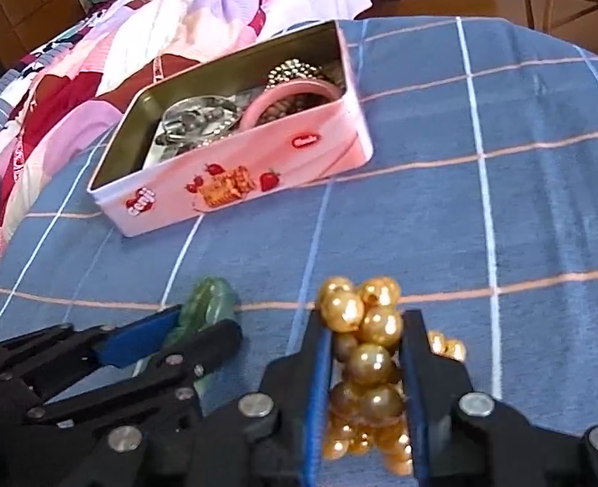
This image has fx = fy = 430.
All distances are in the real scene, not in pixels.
Q1. how far away is point 153,68 from point 310,249
Use a full sentence.
A1. The distance separating point 310,249 and point 153,68 is roughly 0.654 meters.

Q2. At which pixel can you see the patchwork quilt, and how far away, in metres? Don't guess: give "absent" if it isn't shown.
A2. 177,17, 0.865 meters

Q3. What distance is point 275,86 from the camera at? Use a full sentence.
A3. In this image, the depth of point 275,86 is roughly 0.303 meters.

